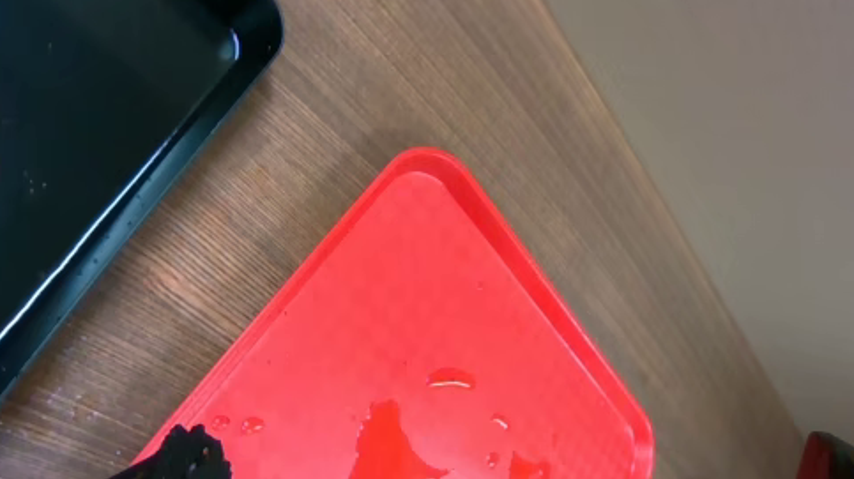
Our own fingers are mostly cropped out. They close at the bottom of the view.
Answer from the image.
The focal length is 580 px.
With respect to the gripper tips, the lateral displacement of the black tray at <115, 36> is 18.5 centimeters left.
